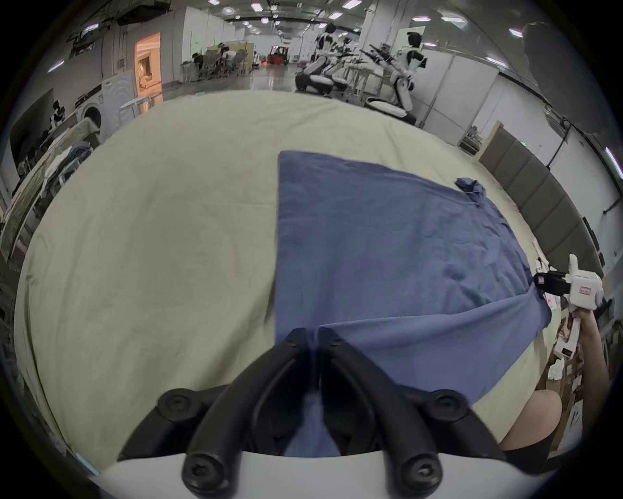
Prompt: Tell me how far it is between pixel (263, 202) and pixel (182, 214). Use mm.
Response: approx 94 mm

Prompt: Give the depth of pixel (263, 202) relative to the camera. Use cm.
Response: The depth is 19.7 cm.

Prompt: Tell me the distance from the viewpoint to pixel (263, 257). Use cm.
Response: Approximately 15.9 cm.

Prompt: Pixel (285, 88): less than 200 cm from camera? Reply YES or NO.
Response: NO.

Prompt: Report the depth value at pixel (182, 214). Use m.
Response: Approximately 0.168 m.

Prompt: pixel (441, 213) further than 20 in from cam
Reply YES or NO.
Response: NO.

